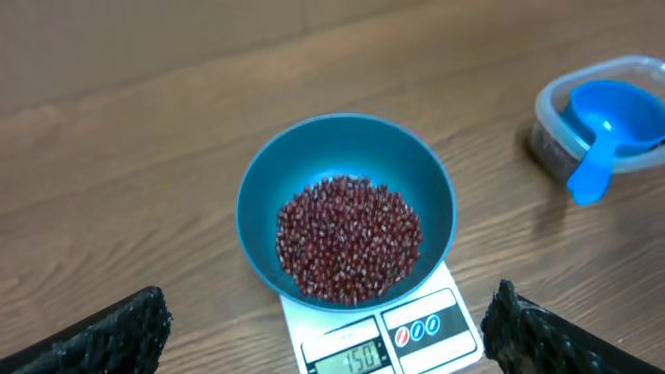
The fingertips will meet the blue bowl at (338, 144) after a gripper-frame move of 0.2 inches to the right, 1.3 inches down and 9.3 inches forward.
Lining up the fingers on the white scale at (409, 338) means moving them 2.6 inches to the right and 6.6 inches down.
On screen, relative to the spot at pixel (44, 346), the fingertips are higher.
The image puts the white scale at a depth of 11.3 inches.
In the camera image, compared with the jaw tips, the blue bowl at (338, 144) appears higher.
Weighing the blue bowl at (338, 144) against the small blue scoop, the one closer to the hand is the blue bowl.
